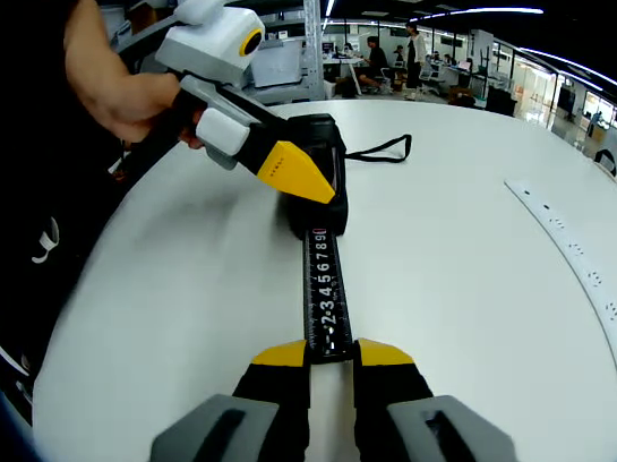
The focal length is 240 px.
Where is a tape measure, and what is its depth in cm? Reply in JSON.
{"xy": [326, 321], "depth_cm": 12.3}
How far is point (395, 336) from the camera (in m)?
0.129
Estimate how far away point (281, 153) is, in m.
0.140
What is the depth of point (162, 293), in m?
0.149
